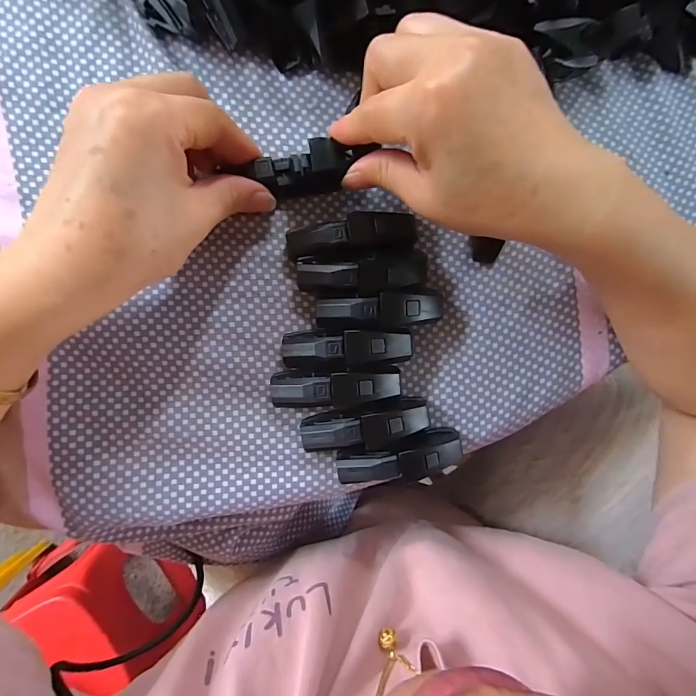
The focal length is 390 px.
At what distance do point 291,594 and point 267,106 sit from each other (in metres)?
0.289

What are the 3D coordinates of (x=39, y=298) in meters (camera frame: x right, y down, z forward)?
(-0.118, -0.019, 0.151)

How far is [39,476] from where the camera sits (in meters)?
0.213

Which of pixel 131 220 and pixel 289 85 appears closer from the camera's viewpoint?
pixel 131 220

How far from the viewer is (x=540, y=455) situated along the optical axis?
0.386 m

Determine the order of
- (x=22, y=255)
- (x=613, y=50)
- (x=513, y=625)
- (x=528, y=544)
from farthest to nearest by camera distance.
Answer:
(x=528, y=544) → (x=613, y=50) → (x=513, y=625) → (x=22, y=255)

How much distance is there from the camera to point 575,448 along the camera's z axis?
0.356 metres

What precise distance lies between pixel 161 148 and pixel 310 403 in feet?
0.436

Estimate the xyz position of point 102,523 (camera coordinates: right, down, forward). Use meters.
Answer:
(-0.136, 0.098, 0.219)

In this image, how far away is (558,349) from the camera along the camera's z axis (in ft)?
0.795

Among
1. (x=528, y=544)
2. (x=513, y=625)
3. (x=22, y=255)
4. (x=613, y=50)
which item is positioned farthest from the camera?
(x=528, y=544)

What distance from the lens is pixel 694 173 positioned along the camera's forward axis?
0.250 meters

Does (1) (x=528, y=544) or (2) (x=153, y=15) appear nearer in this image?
(2) (x=153, y=15)

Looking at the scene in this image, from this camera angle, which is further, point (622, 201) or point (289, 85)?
point (289, 85)

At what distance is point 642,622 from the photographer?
0.632 ft

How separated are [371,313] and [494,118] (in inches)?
3.99

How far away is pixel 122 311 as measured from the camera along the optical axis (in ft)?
0.704

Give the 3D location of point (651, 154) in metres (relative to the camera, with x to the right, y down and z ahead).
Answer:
(0.191, -0.122, 0.249)

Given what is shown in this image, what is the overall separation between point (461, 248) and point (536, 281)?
51 mm

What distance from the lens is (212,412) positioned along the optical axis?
0.222m

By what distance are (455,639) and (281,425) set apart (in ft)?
0.510

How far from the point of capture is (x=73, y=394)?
0.705ft

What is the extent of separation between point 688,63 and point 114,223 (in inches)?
13.54
